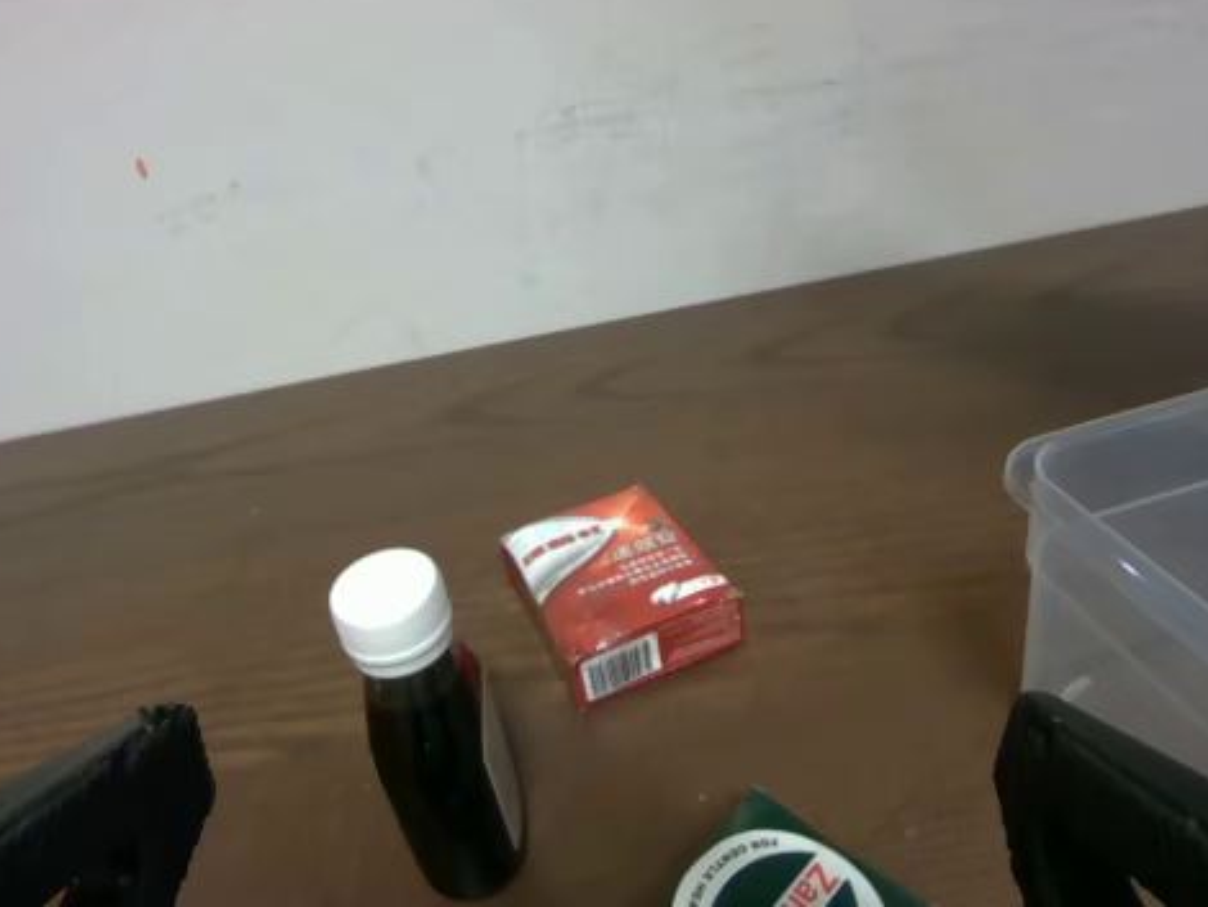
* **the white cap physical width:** 1.2 in
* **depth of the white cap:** 8.7 in
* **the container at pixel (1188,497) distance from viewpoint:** 10.9 in
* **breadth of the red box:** 2.7 in
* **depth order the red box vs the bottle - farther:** The red box
